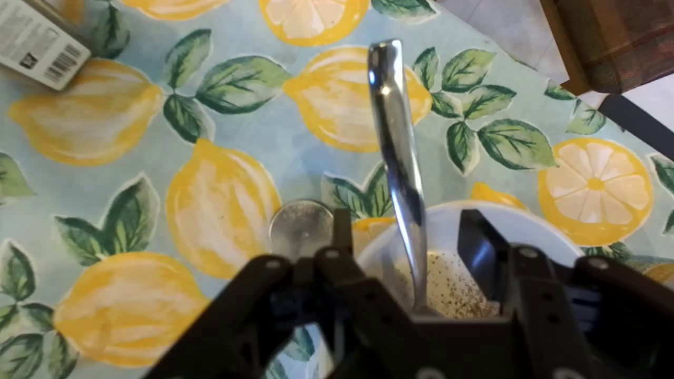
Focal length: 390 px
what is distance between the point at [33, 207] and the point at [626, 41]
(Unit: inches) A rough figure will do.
30
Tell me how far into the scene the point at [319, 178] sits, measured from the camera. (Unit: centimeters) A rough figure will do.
24
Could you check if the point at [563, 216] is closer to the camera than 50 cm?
yes
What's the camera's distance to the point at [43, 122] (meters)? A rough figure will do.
0.23
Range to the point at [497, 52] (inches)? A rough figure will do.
10
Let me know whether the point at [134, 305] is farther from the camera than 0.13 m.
yes
